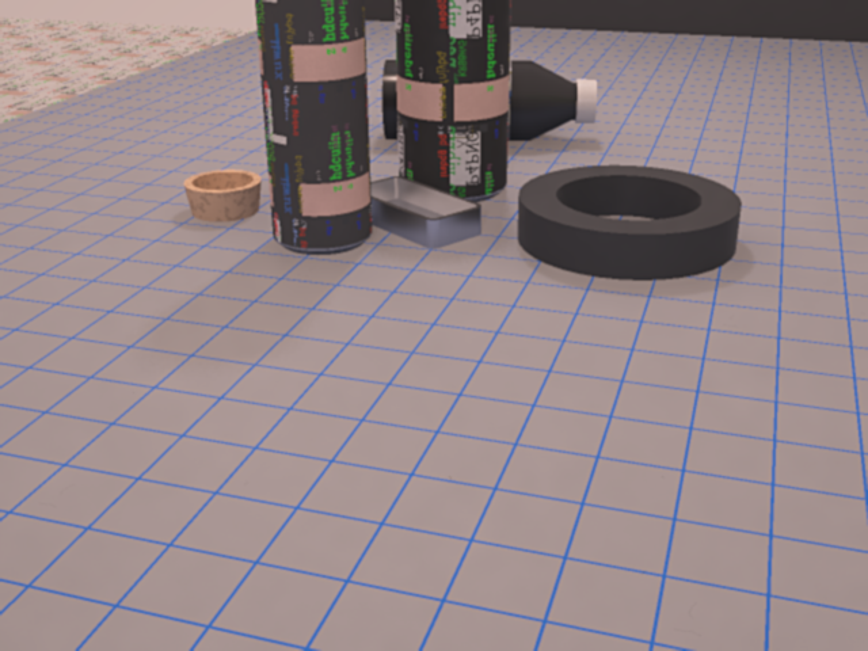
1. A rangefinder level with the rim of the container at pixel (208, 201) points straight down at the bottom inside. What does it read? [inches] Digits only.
0.6
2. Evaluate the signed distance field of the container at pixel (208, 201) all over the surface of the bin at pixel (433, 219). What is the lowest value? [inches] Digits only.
2.0
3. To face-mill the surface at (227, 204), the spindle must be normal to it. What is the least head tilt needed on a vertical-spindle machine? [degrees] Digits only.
82
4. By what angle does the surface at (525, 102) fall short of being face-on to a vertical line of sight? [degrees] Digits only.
79
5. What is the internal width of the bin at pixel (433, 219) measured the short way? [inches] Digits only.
1.3
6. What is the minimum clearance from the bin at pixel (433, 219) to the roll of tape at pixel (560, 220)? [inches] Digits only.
0.8
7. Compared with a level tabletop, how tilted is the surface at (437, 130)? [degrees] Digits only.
90
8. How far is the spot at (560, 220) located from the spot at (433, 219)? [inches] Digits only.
2.7
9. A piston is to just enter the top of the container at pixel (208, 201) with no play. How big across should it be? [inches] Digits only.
1.4
